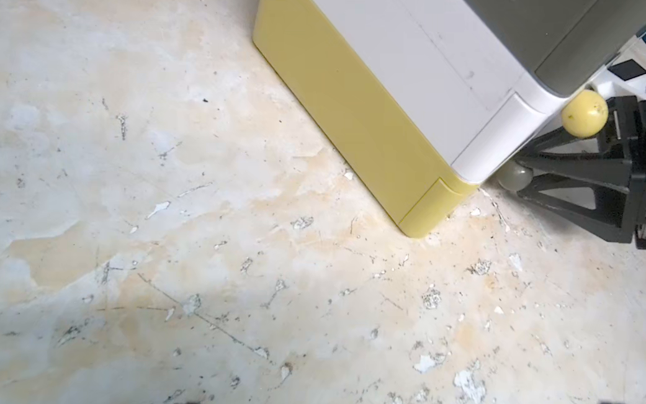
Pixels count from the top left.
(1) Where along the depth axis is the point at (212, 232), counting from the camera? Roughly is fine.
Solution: It's about 0.26 metres away.
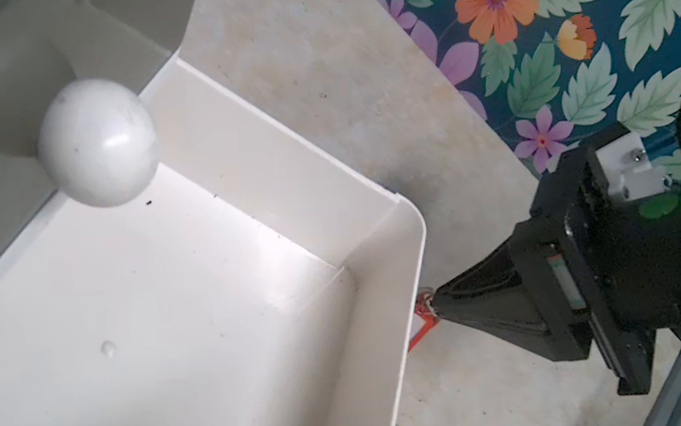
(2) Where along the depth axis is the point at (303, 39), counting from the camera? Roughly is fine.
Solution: It's about 0.54 metres away.
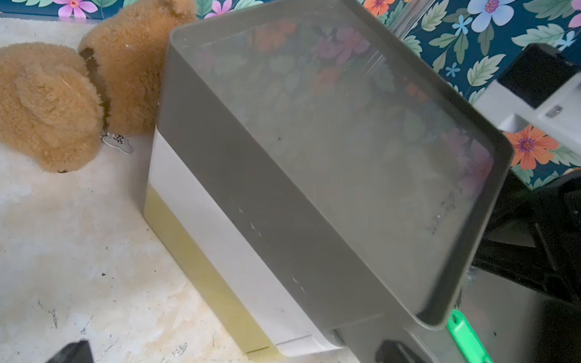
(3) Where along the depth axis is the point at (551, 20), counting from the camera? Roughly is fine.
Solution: It's about 0.64 metres away.
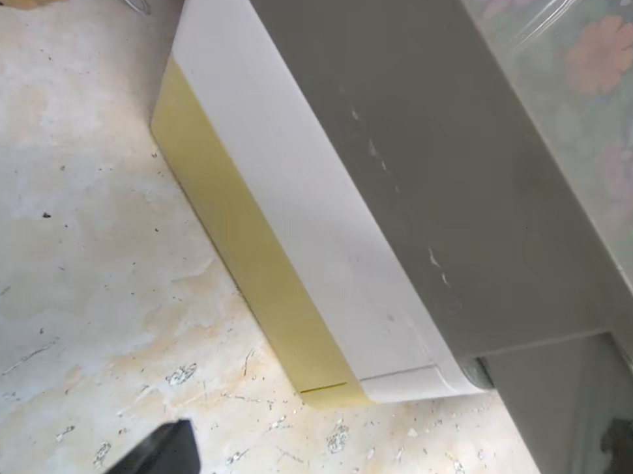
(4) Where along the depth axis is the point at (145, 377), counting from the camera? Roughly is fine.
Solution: It's about 0.25 metres away.
